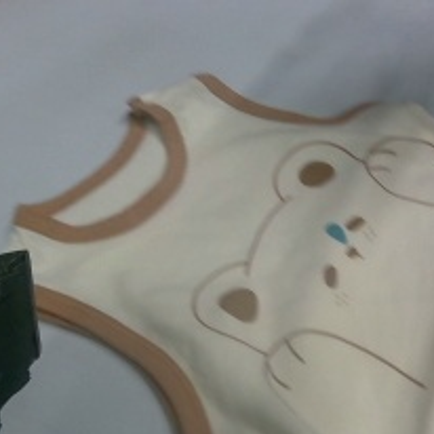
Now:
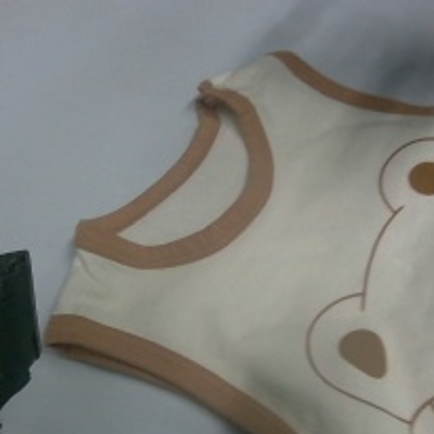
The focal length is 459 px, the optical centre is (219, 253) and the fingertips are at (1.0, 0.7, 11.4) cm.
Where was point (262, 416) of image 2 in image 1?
[149, 350]
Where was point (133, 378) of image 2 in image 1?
[51, 323]
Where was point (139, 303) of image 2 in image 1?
[63, 268]
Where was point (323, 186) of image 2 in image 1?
[226, 180]
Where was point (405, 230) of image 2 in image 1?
[289, 214]
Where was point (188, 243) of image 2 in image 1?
[108, 223]
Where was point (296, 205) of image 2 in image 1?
[201, 195]
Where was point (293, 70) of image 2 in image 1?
[211, 89]
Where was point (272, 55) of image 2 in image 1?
[195, 77]
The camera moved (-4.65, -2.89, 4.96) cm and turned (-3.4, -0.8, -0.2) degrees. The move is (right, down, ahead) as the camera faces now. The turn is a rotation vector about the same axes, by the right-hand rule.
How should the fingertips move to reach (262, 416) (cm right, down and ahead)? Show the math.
Same point in image 1: (149, 350)
Lens distortion: small
With the camera's turn undone = (149, 350) rotated by (3.4, 0.8, 0.2) degrees = (156, 321)
Disparity in x = 156 - 262 = -106 px
Pixels from centre = 156 - 219 = -63 px
Depth = (focal length * move right - pixels from centre * move ahead) / disparity = (459 * (-4.65) - (-63) * 4.96) / (-106) = (-2134.35 - (-312.48)) / (-106) = -1821.87 / (-106) = 17.2 cm
Right of the camera = (x - centre x) * depth / focal length = (262 - 219) * 17.2 / 459 = 1.6 cm
Down from the camera = (y - centre y) * depth / focal length = (416 - 253) * 17.2 / 459 = 6.1 cm
Offset = (right, down, depth) - fingertips = (1.6, 6.1, 17.2) - (1.0, 0.7, 11.4) = (0.6, 5.4, 5.8) cm
Would closing now pinch that exact spot? no
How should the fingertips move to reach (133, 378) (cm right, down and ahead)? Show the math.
Same point in image 1: (51, 323)
Lens distortion: small
With the camera's turn undone = (51, 323) rotated by (3.4, 0.8, 0.2) degrees = (59, 295)
Disparity in y = 295 - 378 = -83 px
Pixels from centre = 295 - 253 = 42 px
Depth = (focal length * move down - pixels from centre * move ahead) / disparity = (459 * (-2.89) - 42 * 4.96) / (-83) = (-1326.51 - 208.32) / (-83) = -1534.83 / (-83) = 18.5 cm
Right of the camera = (x - centre x) * depth / focal length = (133 - 219) * 18.5 / 459 = -3.5 cm
Down from the camera = (y - centre y) * depth / focal length = (378 - 253) * 18.5 / 459 = 5.0 cm
Offset = (right, down, depth) - fingertips = (-3.5, 5.0, 18.5) - (1.0, 0.7, 11.4) = (-4.5, 4.3, 7.1) cm
Would closing now pinch that exact spot? no
